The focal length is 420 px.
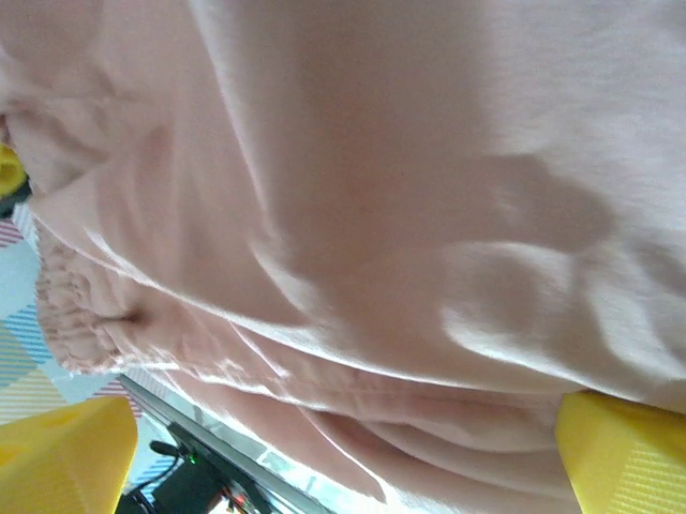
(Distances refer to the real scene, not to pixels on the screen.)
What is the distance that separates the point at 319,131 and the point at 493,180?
3.7 centimetres

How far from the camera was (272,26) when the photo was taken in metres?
0.082

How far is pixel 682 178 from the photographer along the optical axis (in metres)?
0.062

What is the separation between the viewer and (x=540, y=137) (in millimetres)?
72

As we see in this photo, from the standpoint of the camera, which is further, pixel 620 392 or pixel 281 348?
pixel 281 348

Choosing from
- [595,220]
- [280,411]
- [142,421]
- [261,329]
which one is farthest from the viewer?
[142,421]

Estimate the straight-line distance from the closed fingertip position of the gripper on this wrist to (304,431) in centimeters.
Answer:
6.4

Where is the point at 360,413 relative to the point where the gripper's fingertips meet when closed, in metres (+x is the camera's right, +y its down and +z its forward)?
(0.005, 0.009, 0.026)

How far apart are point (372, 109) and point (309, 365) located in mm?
75

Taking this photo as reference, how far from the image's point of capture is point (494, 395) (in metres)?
0.104

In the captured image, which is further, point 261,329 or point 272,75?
point 261,329

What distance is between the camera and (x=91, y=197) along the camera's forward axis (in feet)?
0.449

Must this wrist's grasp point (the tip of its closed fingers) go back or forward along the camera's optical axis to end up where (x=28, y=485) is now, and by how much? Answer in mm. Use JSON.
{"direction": "back", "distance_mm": 29}

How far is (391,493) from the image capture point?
4.96 inches

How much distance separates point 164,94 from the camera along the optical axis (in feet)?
0.388

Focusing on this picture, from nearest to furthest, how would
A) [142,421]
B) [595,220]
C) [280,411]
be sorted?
[595,220] → [280,411] → [142,421]

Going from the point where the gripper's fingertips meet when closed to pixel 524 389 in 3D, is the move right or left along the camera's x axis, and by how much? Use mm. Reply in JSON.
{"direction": "right", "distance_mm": 40}

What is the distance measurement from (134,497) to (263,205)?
0.482m

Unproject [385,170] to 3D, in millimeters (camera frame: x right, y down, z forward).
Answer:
(10, -19, 89)

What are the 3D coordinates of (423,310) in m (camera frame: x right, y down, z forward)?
(0.019, 0.012, 0.095)

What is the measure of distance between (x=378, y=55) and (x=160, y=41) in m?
0.068

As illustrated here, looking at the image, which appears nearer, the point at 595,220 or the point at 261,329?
the point at 595,220

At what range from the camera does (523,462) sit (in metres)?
0.106

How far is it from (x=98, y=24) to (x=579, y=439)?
167 millimetres

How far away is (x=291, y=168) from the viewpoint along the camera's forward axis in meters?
0.093

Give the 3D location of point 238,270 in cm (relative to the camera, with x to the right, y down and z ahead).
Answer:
(-2.7, 0.3, 11.4)

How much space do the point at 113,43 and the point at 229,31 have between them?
0.206 feet
